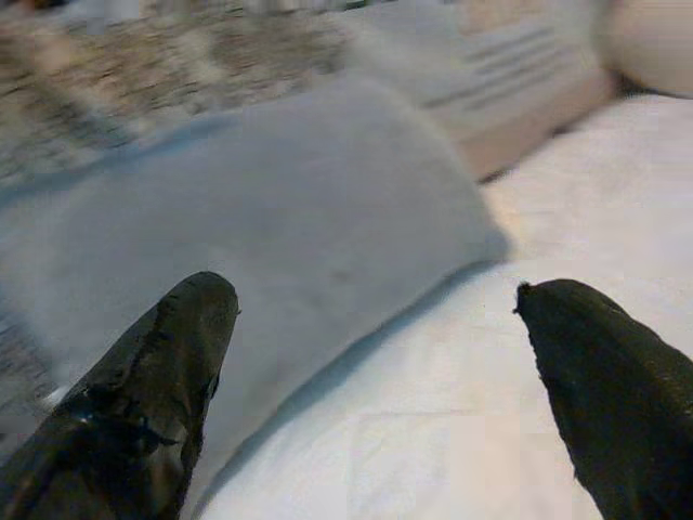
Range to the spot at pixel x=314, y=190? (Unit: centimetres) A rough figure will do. About 31 cm
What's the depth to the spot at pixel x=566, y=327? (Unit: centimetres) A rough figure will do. About 8 cm
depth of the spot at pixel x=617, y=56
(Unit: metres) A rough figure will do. About 0.83 m
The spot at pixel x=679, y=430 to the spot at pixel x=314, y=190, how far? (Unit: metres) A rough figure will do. About 0.27 m
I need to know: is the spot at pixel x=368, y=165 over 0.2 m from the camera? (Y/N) Y
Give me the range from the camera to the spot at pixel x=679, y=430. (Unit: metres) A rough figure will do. About 0.06 m
